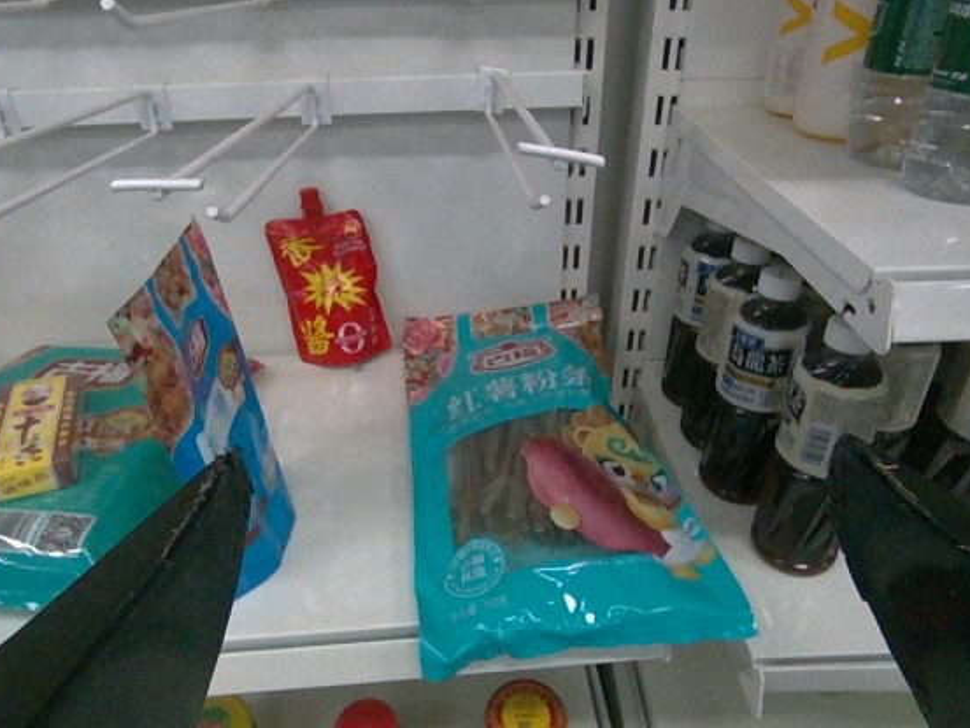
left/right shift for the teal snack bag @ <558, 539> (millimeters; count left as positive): -50
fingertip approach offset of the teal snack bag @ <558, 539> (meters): 0.25
